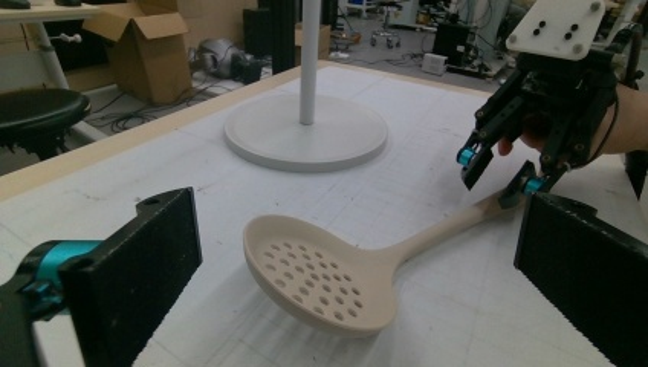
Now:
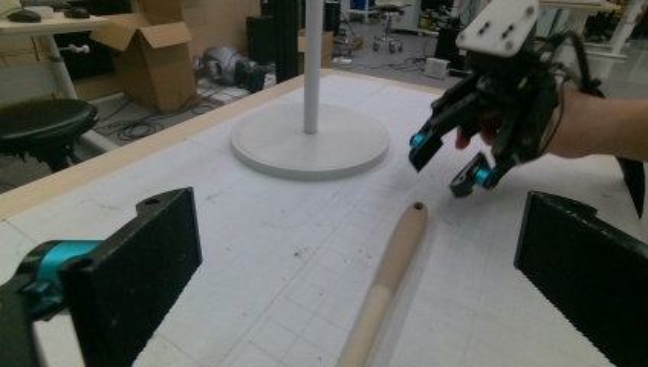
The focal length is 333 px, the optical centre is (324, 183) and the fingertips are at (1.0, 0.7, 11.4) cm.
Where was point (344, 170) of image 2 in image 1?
[341, 162]
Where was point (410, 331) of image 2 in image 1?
[409, 330]
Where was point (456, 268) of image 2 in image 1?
[457, 264]
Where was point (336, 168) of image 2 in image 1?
[333, 160]
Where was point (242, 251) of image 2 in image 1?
[234, 245]
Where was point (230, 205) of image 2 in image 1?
[222, 197]
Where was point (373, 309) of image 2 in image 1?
[371, 307]
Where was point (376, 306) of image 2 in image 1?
[374, 304]
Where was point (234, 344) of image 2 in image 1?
[223, 343]
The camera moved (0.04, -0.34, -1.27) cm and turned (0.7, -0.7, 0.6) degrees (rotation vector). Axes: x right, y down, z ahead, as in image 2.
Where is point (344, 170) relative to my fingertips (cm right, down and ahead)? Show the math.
Same point in image 1: (341, 162)
Lens distortion: small
Corrected for the turn = (341, 162) rotated by (-0.7, 0.7, -0.6) degrees = (345, 166)
Disparity in y = 166 - 170 = -4 px, too small to triangulate
Depth ≈ 37.0 cm
Right of the camera = (x - centre x) · depth / focal length = (344 - 324) · 37.0 / 333 = 2.2 cm
Down from the camera = (y - centre y) · depth / focal length = (170 - 183) · 37.0 / 333 = -1.4 cm
Offset = (right, down, depth) - fingertips = (2.2, -1.4, 37.0) - (1.0, 0.7, 11.4) = (1.2, -2.1, 25.6) cm
Would closing now pinch that exact spot? no
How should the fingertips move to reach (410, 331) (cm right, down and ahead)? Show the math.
Same point in image 1: (409, 330)
Lens distortion: small
Corrected for the turn = (409, 330) rotated by (-0.7, 0.7, -0.6) degrees = (415, 334)
Disparity in x = 415 - 410 = 5 px, too small to triangulate
Depth ≈ 21.9 cm
Right of the camera = (x - centre x) · depth / focal length = (410 - 324) · 21.9 / 333 = 5.7 cm
Down from the camera = (y - centre y) · depth / focal length = (331 - 183) · 21.9 / 333 = 9.7 cm
Offset = (right, down, depth) - fingertips = (5.7, 9.7, 21.9) - (1.0, 0.7, 11.4) = (4.7, 9.0, 10.5) cm
Would closing now pinch that exact spot? no
